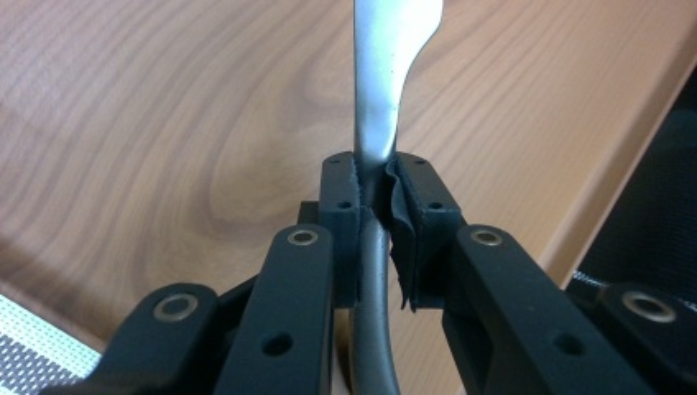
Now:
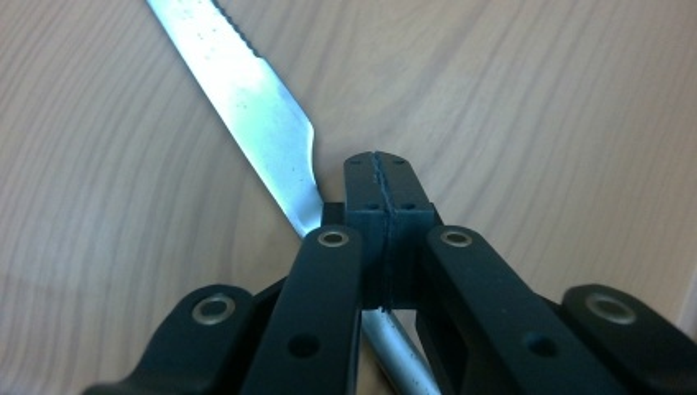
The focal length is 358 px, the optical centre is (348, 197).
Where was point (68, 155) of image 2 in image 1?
[97, 18]
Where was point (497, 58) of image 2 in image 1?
[455, 83]
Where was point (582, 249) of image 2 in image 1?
hidden
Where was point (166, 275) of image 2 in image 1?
[157, 154]
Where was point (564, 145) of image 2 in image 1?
[480, 161]
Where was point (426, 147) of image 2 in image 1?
hidden
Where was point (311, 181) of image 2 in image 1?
moved
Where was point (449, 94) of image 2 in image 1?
[417, 95]
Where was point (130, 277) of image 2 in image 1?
[123, 144]
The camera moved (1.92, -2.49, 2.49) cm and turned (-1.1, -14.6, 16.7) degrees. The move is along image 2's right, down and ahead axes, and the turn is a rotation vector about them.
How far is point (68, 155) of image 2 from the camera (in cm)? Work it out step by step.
Match in image 1: (97, 18)
Lens distortion: small
Without the rotation = (97, 18) rotated by (1.1, 14.6, -16.7) degrees = (178, 92)
Shift in x = 178 − 68 = 110 px
Pixels from centre = 178 − 348 = -170 px
Depth = (focal length × move right − pixels from centre × move ahead) / shift = (358 × 1.92 − (-170) × 2.49) / 110 = (687.36 − (-423.3)) / 110 = 1110.66 / 110 = 10.1 cm
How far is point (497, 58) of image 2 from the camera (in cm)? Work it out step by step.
Match in image 1: (455, 83)
Lens distortion: small
Without the rotation = (455, 83) rotated by (1.1, 14.6, -16.7) degrees = (520, 20)
Shift in y = 20 − 58 = -38 px
Pixels from centre = 20 − 197 = -177 px
Depth = (focal length × move down − pixels from centre × move ahead) / shift = (358 × (-2.49) − (-177) × 2.49) / (-38) = (-891.42 − (-440.73)) / (-38) = -450.69 / (-38) = 11.9 cm
